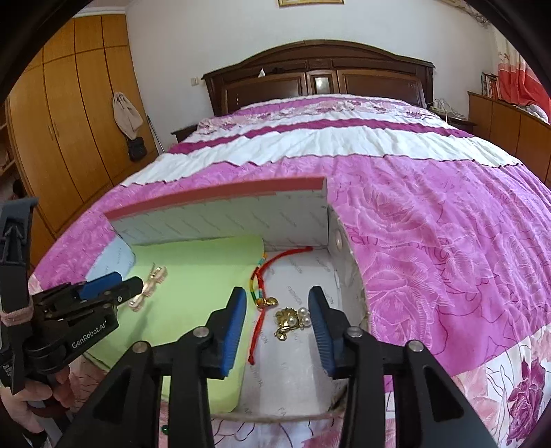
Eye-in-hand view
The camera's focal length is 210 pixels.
<question>Of the surface at [203, 117] and the surface at [261, 216], is the latter farther from the camera? Format: JSON</question>
<answer>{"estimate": false}</answer>
<question>Please give distance of the surface at [166, 195] from the surface at [261, 216]. I need it in cm. Format: JSON</question>
<answer>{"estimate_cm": 10}</answer>
<question>Give the depth of the surface at [281, 231] relative to the camera. I need it in cm. Format: JSON</question>
<answer>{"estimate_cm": 20}</answer>
<question>Of the surface at [166, 195] and the surface at [128, 178], which lies nearer to the camera? Format: JSON</question>
<answer>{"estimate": "surface at [166, 195]"}</answer>
<question>What distance separates the surface at [312, 187] from the camera? I need it in cm. Format: JSON</question>
<answer>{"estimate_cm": 16}</answer>
